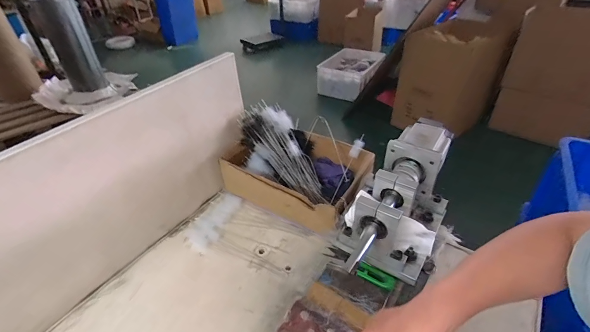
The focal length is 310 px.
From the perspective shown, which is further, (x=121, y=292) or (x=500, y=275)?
(x=121, y=292)

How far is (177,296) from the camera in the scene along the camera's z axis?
1.718 feet

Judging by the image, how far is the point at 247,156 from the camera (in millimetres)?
708

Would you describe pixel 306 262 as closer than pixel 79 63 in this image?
Yes

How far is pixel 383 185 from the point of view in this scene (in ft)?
1.548

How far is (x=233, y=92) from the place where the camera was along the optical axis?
66.0 centimetres

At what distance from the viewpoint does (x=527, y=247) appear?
1.096 feet

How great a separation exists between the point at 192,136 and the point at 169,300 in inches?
11.86

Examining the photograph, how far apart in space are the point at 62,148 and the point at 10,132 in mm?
2361

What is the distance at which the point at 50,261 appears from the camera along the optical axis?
461 mm

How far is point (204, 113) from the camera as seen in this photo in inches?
24.56

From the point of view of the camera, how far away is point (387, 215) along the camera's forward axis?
409 millimetres

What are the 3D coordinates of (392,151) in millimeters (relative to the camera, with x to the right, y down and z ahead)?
(162, -24, 519)

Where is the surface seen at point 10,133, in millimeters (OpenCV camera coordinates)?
(-1943, -224, 2121)

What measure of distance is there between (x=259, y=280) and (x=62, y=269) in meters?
0.302

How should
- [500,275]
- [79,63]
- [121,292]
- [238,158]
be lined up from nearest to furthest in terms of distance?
[500,275], [121,292], [238,158], [79,63]

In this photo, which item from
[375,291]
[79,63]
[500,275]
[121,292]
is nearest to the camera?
[500,275]

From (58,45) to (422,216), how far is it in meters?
2.741

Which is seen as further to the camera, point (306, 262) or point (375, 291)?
point (306, 262)

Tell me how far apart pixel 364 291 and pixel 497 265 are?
7.63 inches

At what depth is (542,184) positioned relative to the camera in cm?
88.2

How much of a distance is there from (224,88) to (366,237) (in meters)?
0.413

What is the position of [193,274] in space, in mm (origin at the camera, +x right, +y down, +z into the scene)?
(-180, 193, 551)
